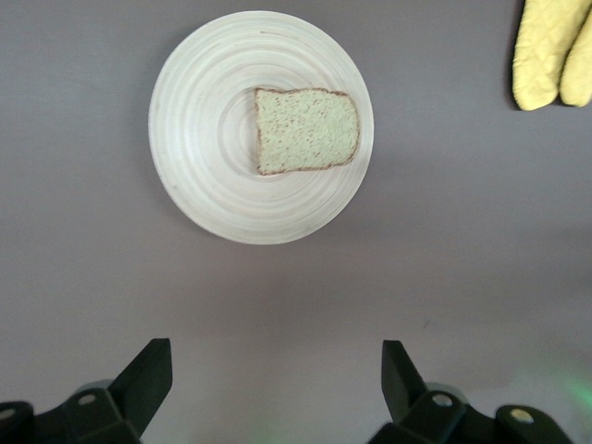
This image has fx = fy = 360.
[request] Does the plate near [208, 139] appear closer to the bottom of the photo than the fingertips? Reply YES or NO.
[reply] NO.
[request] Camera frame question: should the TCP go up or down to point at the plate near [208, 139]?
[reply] In the gripper's camera frame, the direction toward the plate near [208, 139] is up.
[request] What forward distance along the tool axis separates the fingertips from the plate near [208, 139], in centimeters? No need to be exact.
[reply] The approach depth from the fingertips to the plate near [208, 139] is about 34 cm.
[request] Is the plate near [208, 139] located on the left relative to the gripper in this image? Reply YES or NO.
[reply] YES
